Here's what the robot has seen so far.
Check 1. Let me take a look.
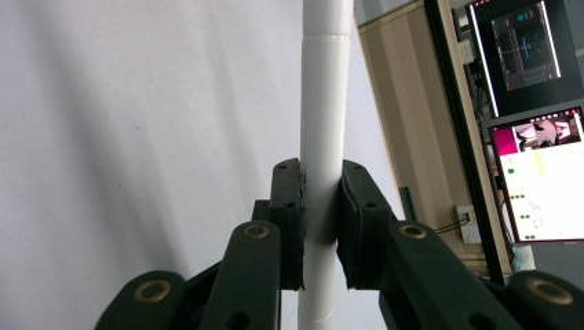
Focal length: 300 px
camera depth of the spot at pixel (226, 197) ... 16 cm
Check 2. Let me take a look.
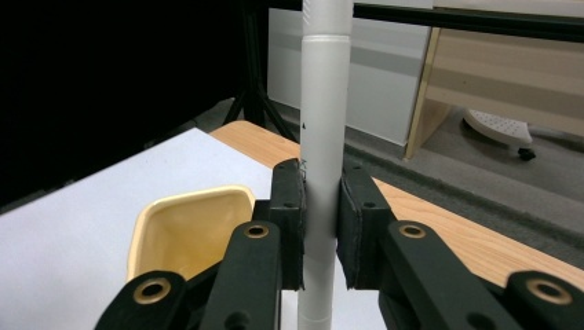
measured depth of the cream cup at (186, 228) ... 23 cm
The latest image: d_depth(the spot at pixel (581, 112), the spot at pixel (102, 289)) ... 70 cm
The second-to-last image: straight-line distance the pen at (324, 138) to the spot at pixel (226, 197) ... 10 cm
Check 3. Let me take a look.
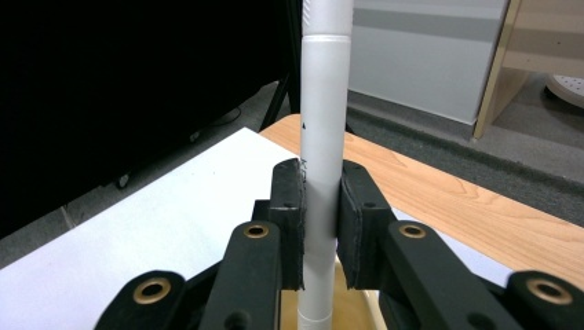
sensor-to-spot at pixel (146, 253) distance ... 30 cm
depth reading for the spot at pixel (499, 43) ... 103 cm
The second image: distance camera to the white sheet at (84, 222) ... 35 cm
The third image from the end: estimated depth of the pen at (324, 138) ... 8 cm
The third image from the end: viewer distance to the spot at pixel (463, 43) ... 146 cm
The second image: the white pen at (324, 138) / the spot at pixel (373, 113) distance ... 144 cm
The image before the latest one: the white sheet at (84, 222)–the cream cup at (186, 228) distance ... 20 cm
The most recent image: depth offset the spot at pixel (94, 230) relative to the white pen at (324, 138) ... 25 cm
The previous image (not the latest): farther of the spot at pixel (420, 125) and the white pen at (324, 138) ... the spot at pixel (420, 125)
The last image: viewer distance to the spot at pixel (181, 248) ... 30 cm
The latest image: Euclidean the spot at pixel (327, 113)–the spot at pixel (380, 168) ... 30 cm
